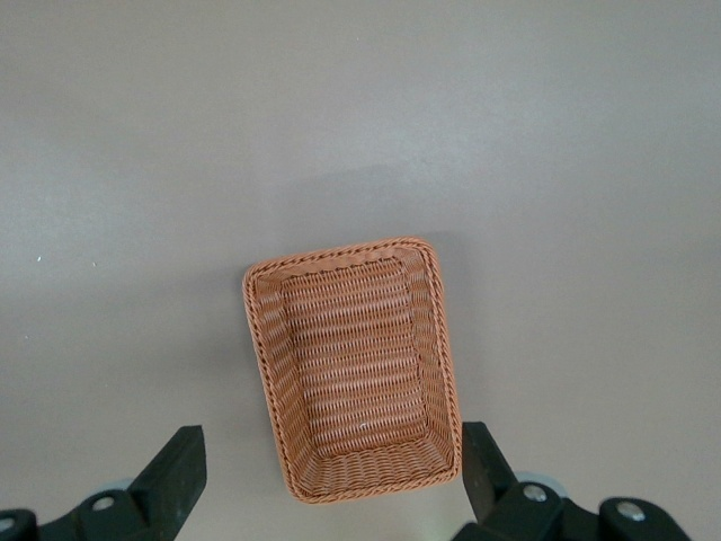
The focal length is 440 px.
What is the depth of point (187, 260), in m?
0.590
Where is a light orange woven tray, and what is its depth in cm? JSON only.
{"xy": [346, 320], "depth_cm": 60.1}
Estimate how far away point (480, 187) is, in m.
0.577
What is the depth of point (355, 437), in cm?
63.1
